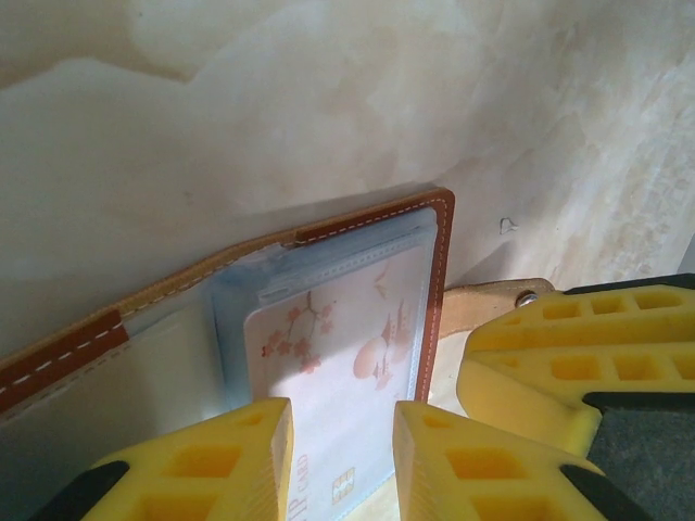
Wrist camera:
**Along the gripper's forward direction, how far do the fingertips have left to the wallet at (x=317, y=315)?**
1.1 cm

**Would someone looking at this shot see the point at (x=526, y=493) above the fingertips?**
no

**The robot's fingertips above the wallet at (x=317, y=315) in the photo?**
no

